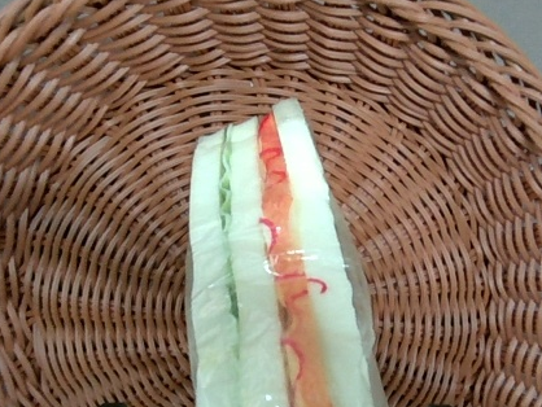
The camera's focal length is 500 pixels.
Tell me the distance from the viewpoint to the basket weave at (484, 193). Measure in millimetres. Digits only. 215
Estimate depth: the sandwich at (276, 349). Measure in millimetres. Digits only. 135
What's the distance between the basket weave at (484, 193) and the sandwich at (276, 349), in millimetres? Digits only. 130
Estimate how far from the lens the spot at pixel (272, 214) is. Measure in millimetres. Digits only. 165
